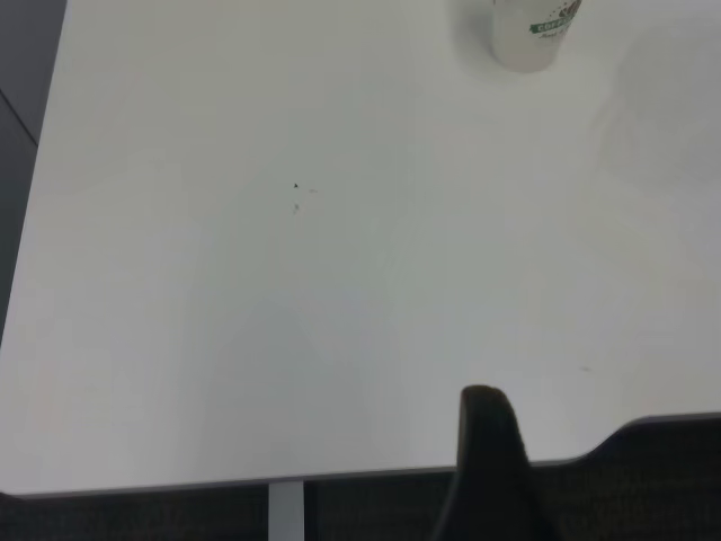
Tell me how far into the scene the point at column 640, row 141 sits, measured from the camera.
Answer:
Roughly 58.7 centimeters
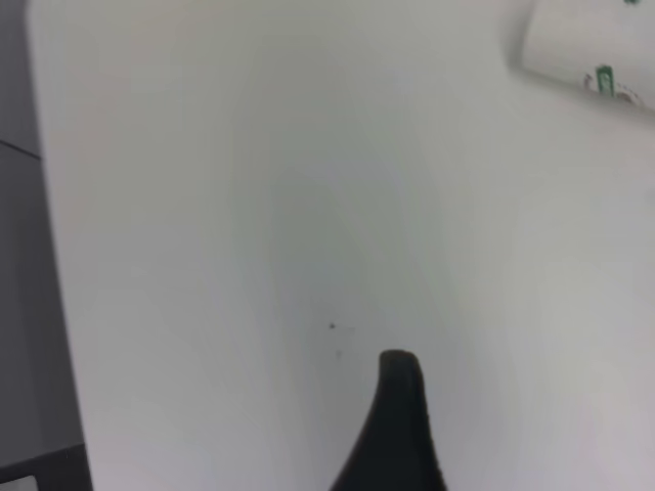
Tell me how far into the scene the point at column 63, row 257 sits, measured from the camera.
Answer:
Roughly 56.0 centimeters
